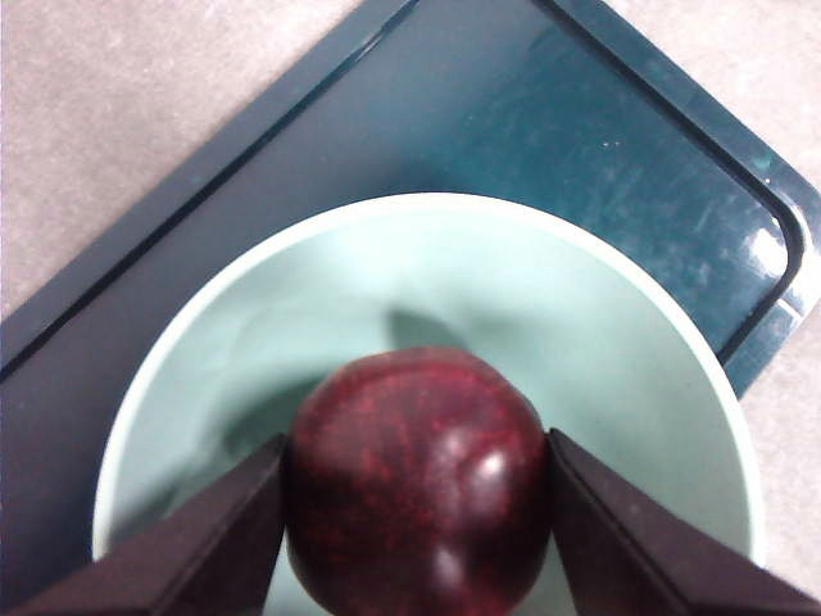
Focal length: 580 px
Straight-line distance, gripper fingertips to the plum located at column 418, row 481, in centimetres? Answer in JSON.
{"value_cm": 2.1}

